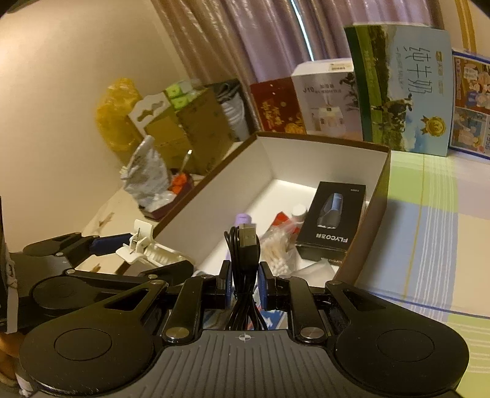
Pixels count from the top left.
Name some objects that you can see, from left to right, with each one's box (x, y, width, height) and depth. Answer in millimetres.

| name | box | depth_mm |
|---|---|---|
| yellow plastic bag | [96, 78, 47, 87] | 1179 |
| brown cardboard box | [145, 89, 89, 86] | 1145 |
| open cardboard box | [154, 133, 236, 151] | 466 |
| white product box | [291, 58, 72, 83] | 393 |
| white bottle | [291, 204, 16, 24] | 329 |
| black shaver box | [296, 182, 70, 82] | 292 |

